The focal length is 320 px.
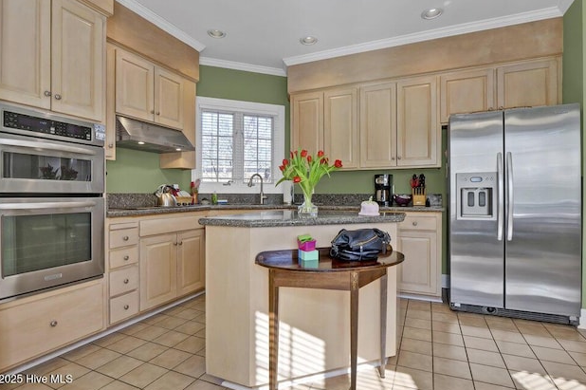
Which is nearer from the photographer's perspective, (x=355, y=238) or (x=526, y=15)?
(x=355, y=238)

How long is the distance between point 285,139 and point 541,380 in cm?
354

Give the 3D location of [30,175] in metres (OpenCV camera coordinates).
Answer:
(-1.63, -0.12, 1.99)

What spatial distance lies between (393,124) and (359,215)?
1.95 meters

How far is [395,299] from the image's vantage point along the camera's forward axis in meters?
2.14

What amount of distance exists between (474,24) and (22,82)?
12.7ft

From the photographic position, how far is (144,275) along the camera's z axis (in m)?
2.81

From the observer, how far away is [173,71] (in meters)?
3.47

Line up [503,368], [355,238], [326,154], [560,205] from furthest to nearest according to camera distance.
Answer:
[326,154]
[560,205]
[503,368]
[355,238]

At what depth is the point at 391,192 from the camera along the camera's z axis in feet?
12.9

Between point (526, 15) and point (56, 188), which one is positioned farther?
point (526, 15)

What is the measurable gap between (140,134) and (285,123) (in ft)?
6.81

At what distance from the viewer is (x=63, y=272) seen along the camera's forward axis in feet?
7.05

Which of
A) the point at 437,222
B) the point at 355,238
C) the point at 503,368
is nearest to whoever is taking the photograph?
the point at 355,238

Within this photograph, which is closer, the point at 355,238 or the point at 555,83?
the point at 355,238

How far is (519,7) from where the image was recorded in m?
3.00

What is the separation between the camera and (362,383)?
190 centimetres

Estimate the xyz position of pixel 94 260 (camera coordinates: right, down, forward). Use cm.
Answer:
(-147, 48, 236)

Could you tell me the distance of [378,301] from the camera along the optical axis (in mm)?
2071

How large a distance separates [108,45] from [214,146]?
1653mm

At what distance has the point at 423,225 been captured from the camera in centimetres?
334

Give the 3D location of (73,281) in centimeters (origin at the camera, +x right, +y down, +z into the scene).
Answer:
(-152, 60, 221)

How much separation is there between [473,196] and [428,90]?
4.26ft
